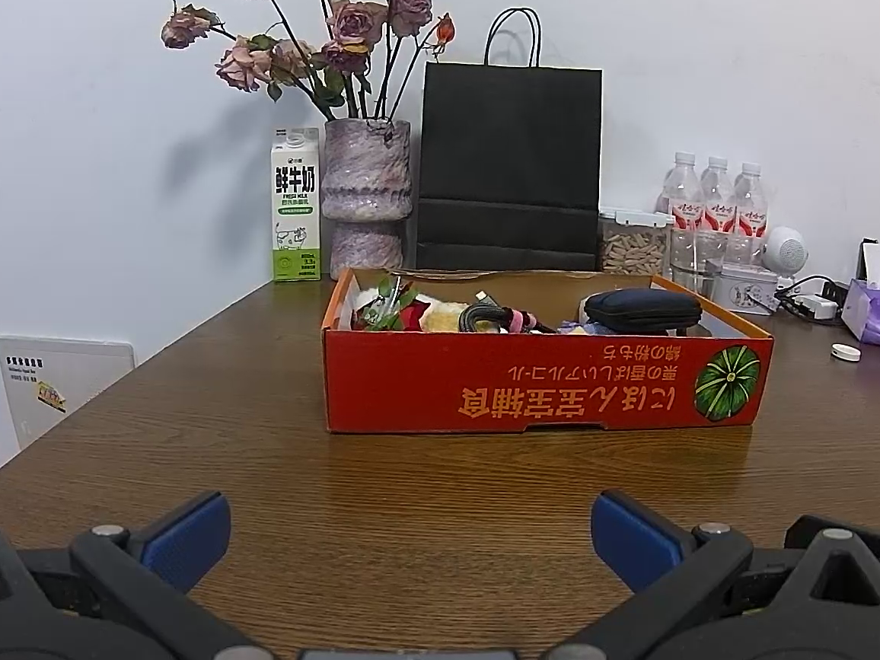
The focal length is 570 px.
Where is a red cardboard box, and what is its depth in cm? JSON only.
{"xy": [539, 381], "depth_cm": 36.5}
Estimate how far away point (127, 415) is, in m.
0.40
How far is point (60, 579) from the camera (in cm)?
8.0
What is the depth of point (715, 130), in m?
0.79
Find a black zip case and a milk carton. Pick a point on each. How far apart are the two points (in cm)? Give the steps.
Black zip case: pixel (642, 309), depth ≈ 40.0 cm
Milk carton: pixel (295, 202), depth ≈ 82.1 cm
Offset in the image plane ≈ 39.8 cm
Depth offset = 82.1 - 40.0 = 42.1 cm
Distance = √(offset in the image plane² + depth offset²) = √(39.8² + 42.1²) = 57.9 cm
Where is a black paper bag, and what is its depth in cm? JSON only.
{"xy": [508, 164], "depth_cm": 75.6}
